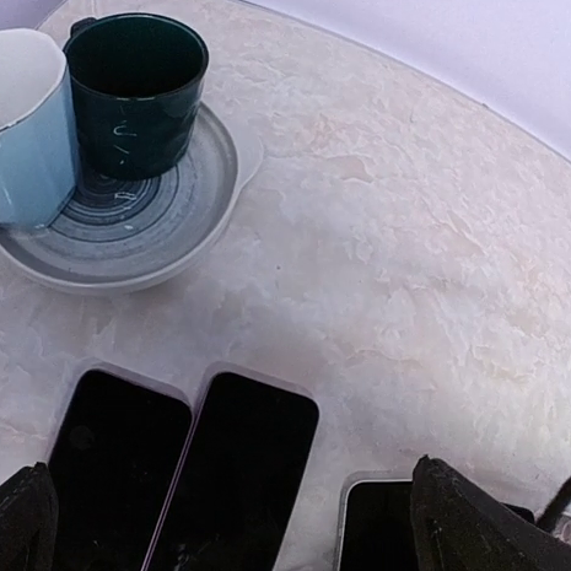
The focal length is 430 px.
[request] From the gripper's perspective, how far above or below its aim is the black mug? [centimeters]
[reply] up by 10.0 cm
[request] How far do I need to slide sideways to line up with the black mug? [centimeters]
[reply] left by 6.0 cm
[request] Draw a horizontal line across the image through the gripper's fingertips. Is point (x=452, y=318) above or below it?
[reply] above
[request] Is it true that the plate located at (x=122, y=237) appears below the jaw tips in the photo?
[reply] no
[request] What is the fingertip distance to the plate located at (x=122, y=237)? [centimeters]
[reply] approximately 20.9 cm
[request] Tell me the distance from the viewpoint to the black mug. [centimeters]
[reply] approximately 27.4 cm
